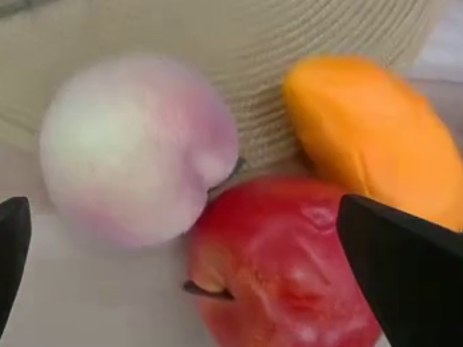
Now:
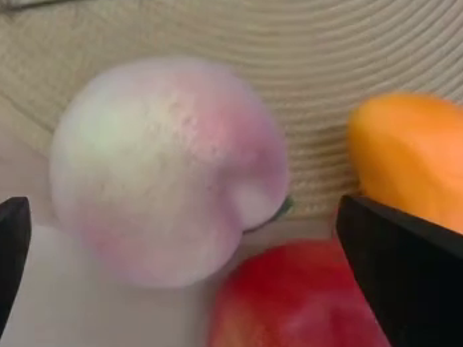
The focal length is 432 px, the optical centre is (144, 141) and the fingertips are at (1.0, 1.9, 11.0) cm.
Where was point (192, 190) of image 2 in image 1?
[164, 168]
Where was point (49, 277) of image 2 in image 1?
[51, 254]
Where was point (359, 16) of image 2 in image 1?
out of view
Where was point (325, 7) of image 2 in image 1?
out of view
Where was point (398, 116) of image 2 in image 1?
[322, 77]
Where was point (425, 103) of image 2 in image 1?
[341, 61]
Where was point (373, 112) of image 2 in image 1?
[302, 76]
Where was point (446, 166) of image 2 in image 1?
[362, 113]
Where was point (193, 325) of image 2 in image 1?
[175, 267]
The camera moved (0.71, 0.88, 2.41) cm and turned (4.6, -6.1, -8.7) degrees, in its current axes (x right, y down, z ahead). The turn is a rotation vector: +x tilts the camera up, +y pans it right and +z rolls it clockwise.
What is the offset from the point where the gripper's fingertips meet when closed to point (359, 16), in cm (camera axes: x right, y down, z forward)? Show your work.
Same point in image 1: out of view, so can't triangulate
Depth by eye ≈ 20.1 cm
Right of the camera = (x - centre x) · depth / focal length = (359 - 144) · 20.1 / 432 = 10.0 cm
Down from the camera = (y - centre y) · depth / focal length = (16 - 141) · 20.1 / 432 = -5.8 cm
From the fingertips = (right, down, depth) - fingertips = (10.0, -5.8, 20.1) - (1.0, 1.9, 11.0) = (9.0, -7.7, 9.1) cm
Between the fingers? no
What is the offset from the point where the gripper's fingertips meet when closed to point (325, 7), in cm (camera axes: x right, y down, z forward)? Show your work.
Same point in image 1: out of view, so can't triangulate
Depth by eye ≈ 19.9 cm
Right of the camera = (x - centre x) · depth / focal length = (325 - 144) · 19.9 / 432 = 8.3 cm
Down from the camera = (y - centre y) · depth / focal length = (7 - 141) · 19.9 / 432 = -6.2 cm
From the fingertips = (right, down, depth) - fingertips = (8.3, -6.2, 19.9) - (1.0, 1.9, 11.0) = (7.3, -8.1, 8.9) cm
Between the fingers? no
